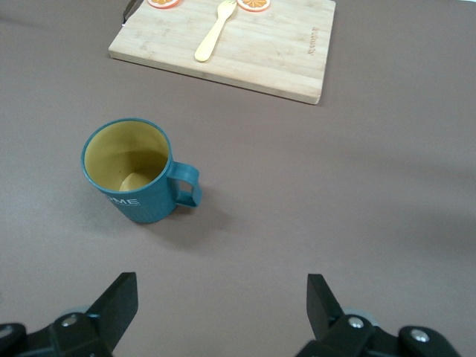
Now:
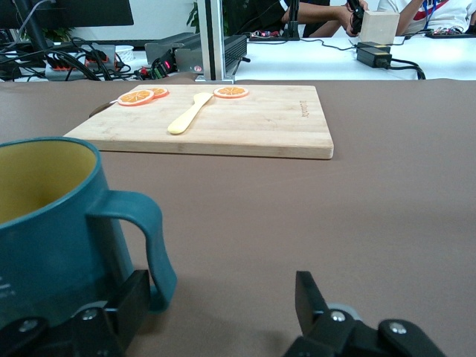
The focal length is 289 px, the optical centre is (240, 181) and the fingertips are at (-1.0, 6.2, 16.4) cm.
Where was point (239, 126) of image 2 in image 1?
[253, 58]
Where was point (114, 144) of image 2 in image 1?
[151, 63]
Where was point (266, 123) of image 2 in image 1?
[276, 57]
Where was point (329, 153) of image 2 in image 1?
[315, 101]
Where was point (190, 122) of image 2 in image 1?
[213, 47]
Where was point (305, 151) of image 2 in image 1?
[297, 96]
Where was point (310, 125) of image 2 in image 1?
[310, 67]
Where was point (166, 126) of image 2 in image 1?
[193, 50]
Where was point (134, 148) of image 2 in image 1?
[167, 68]
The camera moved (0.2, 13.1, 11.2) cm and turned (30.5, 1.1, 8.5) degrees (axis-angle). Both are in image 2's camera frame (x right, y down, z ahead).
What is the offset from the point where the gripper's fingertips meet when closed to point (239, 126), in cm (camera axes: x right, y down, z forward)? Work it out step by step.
In image 1: (253, 58)
Lens distortion: small
Without the rotation = (253, 58) rotated by (-30.5, -1.1, -8.5) degrees = (241, 218)
Disparity in y = 218 - 126 = 92 px
Pixels from centre = 218 - 181 = 37 px
Depth = (focal length · move down - pixels from centre · move ahead) / disparity = (289 · 13.1 - 37 · 11.2) / 92 = (3785.9 - 414.4) / 92 = 3371.5 / 92 = 36.6 cm
Right of the camera = (x - centre x) · depth / focal length = (239 - 240) · 36.6 / 289 = -0.1 cm
Down from the camera = (y - centre y) · depth / focal length = (126 - 181) · 36.6 / 289 = -7.0 cm
From the fingertips = (right, down, depth) - fingertips = (-0.1, -7.0, 36.6) - (-1.0, 6.2, 16.4) = (0.9, -13.2, 20.2) cm
Would closing now pinch that exact spot? no
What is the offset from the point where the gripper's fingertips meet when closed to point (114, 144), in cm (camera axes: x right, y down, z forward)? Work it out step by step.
In image 1: (151, 63)
Lens distortion: small
Without the rotation = (151, 63) rotated by (-30.5, -1.1, -8.5) degrees = (145, 236)
Disparity in y = 236 - 144 = 92 px
Pixels from centre = 236 - 181 = 55 px
Depth = (focal length · move down - pixels from centre · move ahead) / disparity = (289 · 13.1 - 55 · 11.2) / 92 = (3785.9 - 616) / 92 = 3169.9 / 92 = 34.5 cm
Right of the camera = (x - centre x) · depth / focal length = (114 - 240) · 34.5 / 289 = -15.0 cm
Down from the camera = (y - centre y) · depth / focal length = (144 - 181) · 34.5 / 289 = -4.4 cm
From the fingertips = (right, down, depth) - fingertips = (-15.0, -4.4, 34.5) - (-1.0, 6.2, 16.4) = (-14.0, -10.6, 18.1) cm
Would closing now pinch that exact spot? no
